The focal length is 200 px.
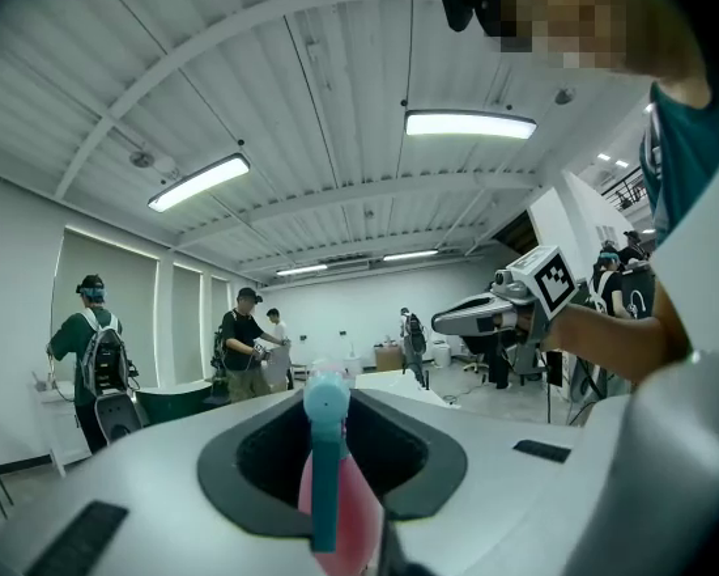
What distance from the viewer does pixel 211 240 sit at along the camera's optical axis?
2.893 metres

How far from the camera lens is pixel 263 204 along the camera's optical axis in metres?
2.370

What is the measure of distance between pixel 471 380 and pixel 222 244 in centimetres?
534.6

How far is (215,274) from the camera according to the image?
369.2cm

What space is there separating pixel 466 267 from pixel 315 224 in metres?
4.130

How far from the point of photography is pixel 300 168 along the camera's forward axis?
1890 mm

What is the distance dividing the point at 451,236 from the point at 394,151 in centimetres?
275.2

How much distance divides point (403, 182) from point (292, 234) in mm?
2113

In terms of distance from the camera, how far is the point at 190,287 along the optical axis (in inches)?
118.50

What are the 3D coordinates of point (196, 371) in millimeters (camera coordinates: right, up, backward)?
(-3082, -1616, -2861)

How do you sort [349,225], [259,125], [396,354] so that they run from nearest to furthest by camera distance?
1. [259,125]
2. [349,225]
3. [396,354]

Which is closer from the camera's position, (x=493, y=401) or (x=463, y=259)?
(x=493, y=401)

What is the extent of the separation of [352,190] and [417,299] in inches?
138.64

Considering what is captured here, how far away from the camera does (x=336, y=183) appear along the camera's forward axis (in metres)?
2.268

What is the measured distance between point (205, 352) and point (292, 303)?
2529 mm

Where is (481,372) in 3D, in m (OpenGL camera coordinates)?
(2.540, -1.700, -3.610)

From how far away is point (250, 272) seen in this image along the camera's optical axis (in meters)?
4.513

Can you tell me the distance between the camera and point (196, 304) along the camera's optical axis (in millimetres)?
3137

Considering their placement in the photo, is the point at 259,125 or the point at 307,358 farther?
the point at 307,358

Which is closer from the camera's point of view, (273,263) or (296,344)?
(273,263)

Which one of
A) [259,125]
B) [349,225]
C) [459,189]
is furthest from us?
[349,225]

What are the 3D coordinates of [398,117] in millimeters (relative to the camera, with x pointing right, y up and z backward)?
(384, 1516, -1450)

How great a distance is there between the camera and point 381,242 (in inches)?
161.66
